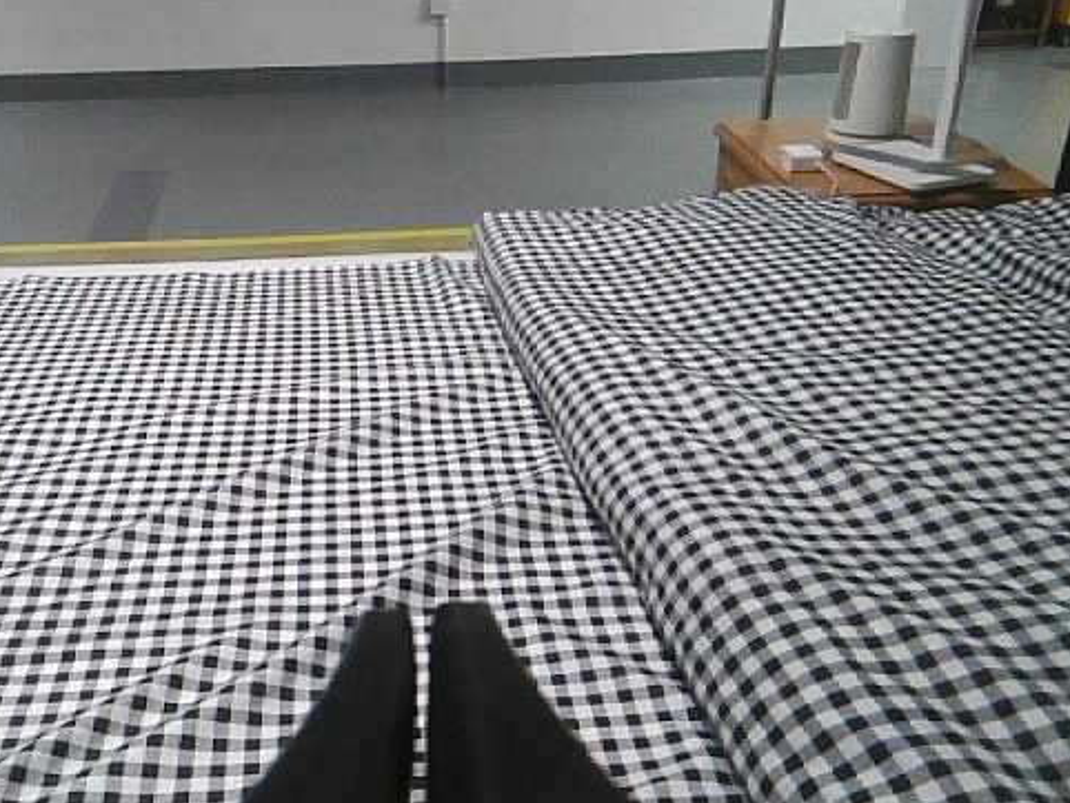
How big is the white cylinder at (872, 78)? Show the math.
Physical span ~ 17.9 cm
Opposite edges: (865, 137), (878, 29)
Span in the image = sqrt((878 - 865)**2 + (137 - 29)**2) = 109 px
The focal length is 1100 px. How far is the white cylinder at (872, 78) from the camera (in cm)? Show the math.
Distance from the camera = focal length * physical span / span in the image = 1100 * 17.9 / 109 = 180.6 cm
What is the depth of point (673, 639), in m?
0.749
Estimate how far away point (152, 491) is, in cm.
98.7
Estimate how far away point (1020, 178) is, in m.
1.742
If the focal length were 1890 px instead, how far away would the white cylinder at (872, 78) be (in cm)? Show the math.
Distance from the camera = focal length * physical span / span in the image = 1890 * 17.9 / 109 = 310.4 cm
